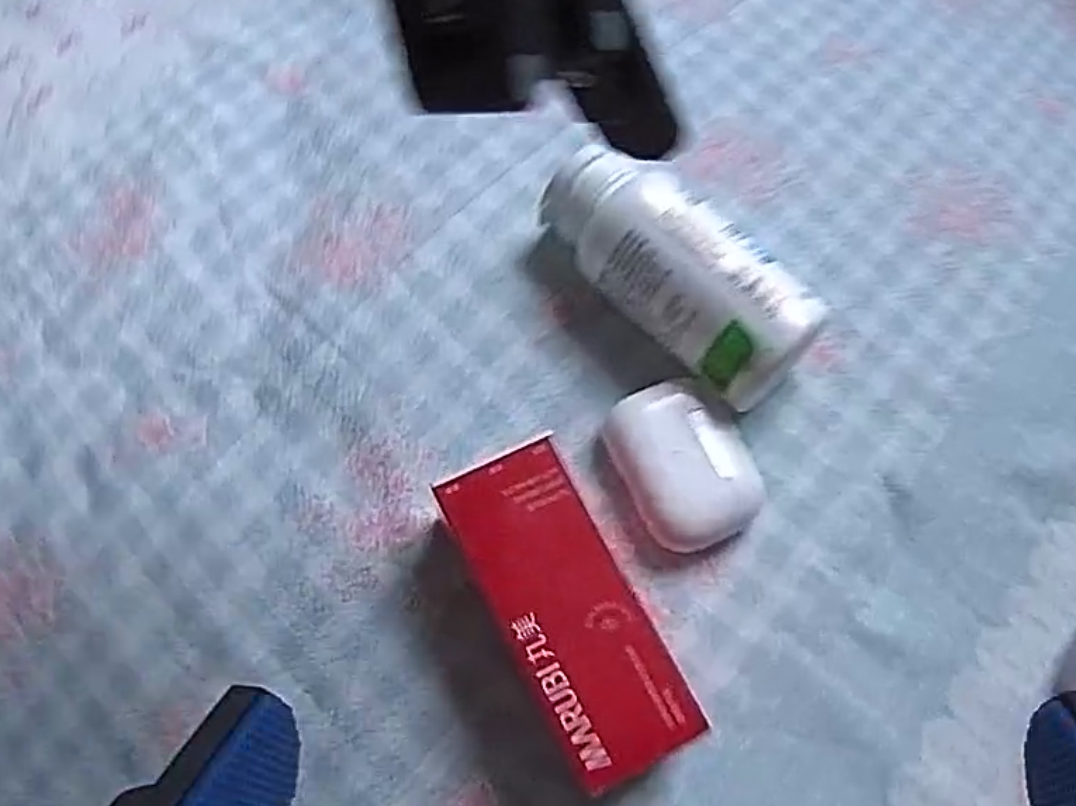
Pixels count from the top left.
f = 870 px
The real-world length of the red box comes to approximately 9.5 cm.
A grasp on the red box requires a jaw opening of about 3.6 cm.
The distance between the lens and the red box is 22.5 cm.
Edge to edge, the white bottle at pixel [643, 238] spans 4.8 cm.
